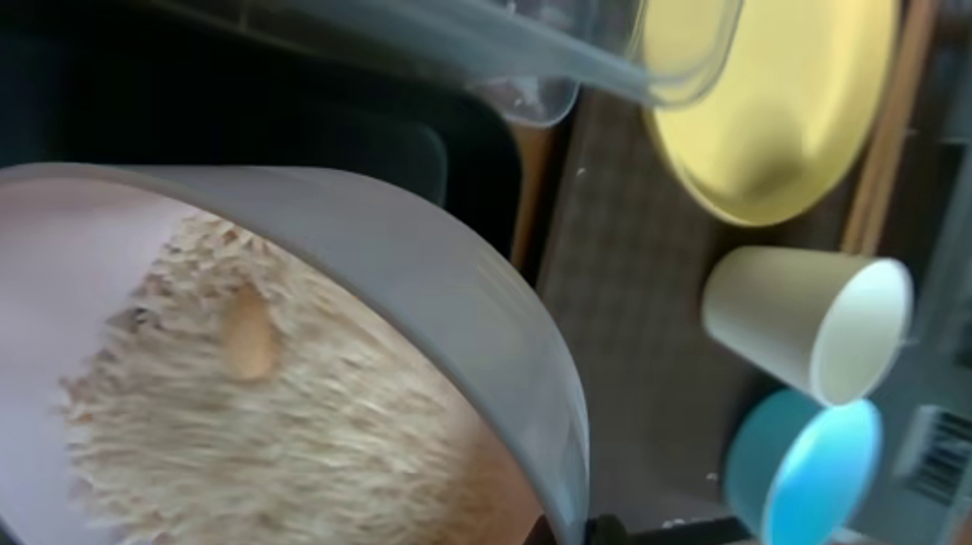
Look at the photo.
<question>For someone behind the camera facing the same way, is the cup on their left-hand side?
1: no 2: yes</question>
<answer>1</answer>
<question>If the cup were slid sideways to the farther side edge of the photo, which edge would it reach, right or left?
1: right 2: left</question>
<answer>2</answer>
